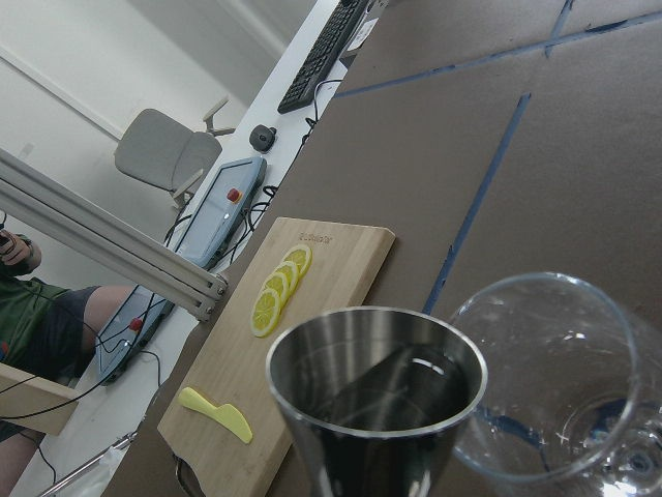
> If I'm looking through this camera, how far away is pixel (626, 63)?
42.8 centimetres
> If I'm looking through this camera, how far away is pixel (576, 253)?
36.7 centimetres
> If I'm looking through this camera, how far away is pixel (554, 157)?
42.8 centimetres
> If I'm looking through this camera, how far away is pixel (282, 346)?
18.6 centimetres
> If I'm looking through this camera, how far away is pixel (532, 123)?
47.0 centimetres
